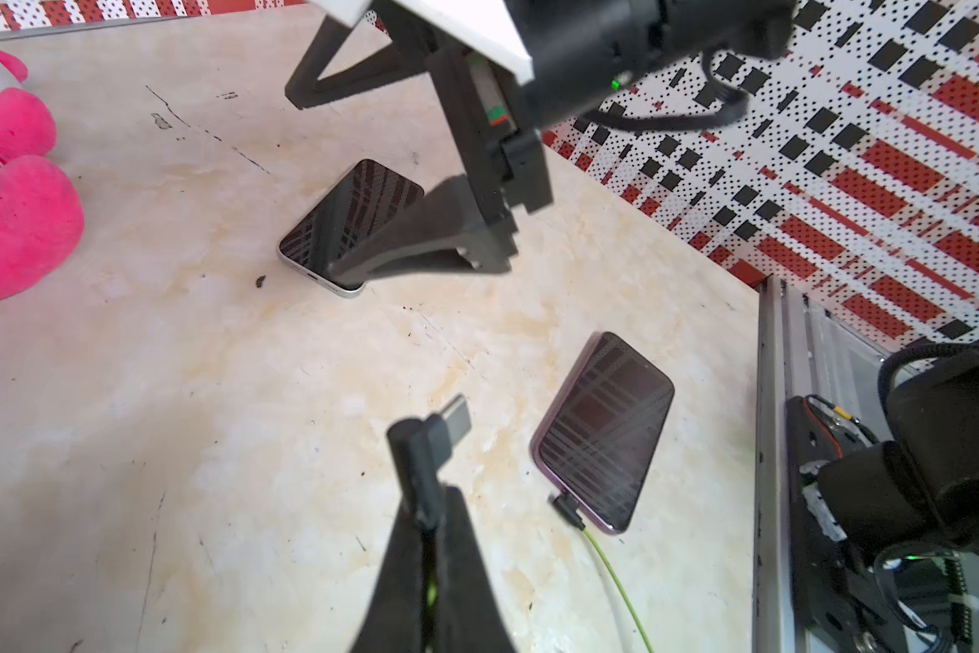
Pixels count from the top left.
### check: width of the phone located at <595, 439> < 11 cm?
Yes.

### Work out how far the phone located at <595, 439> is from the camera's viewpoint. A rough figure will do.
30 cm.

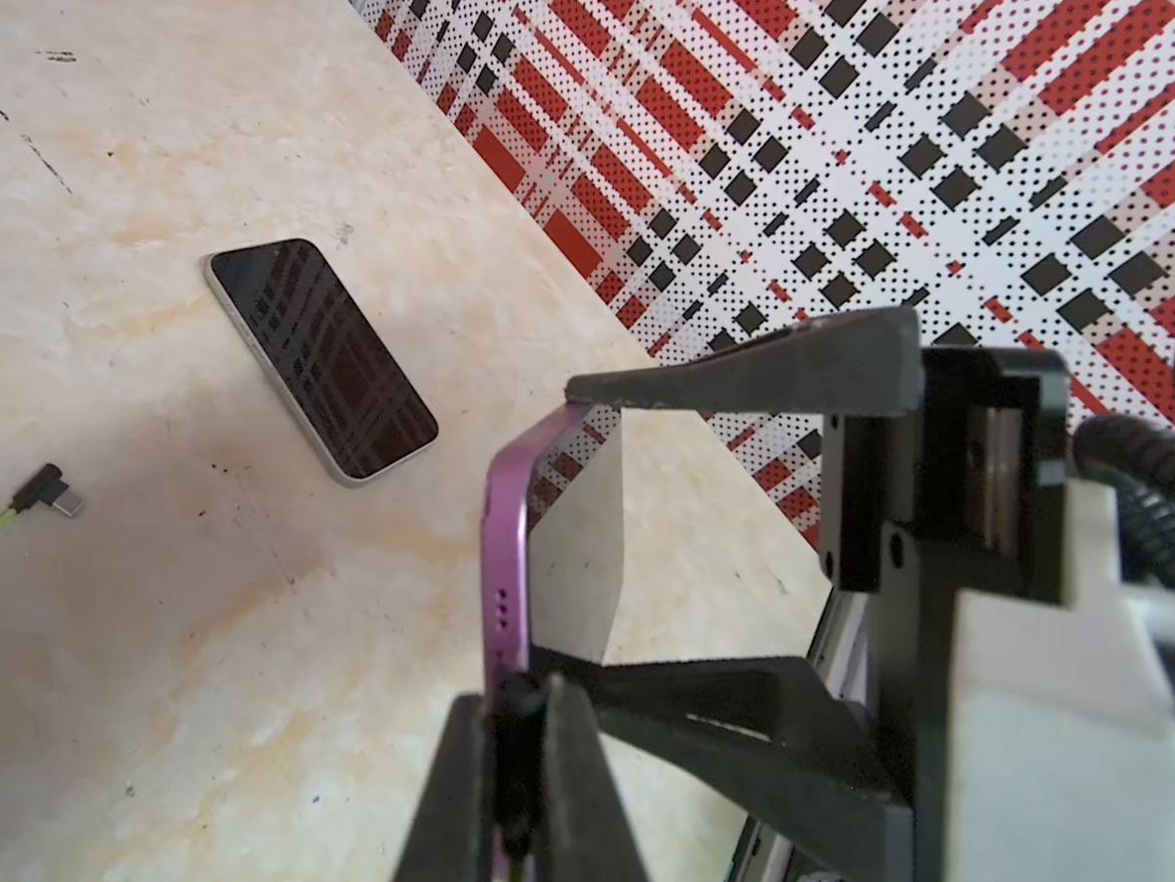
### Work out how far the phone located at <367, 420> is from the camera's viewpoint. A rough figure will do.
36 cm.

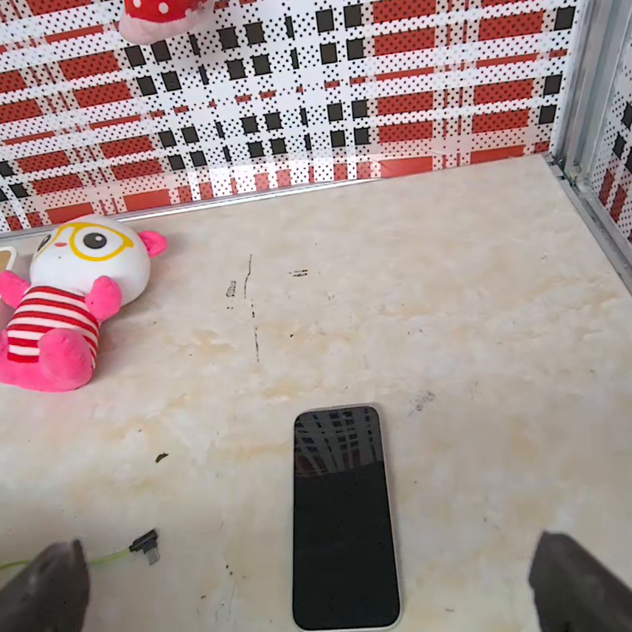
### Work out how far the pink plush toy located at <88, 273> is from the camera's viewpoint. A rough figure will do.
48 cm.

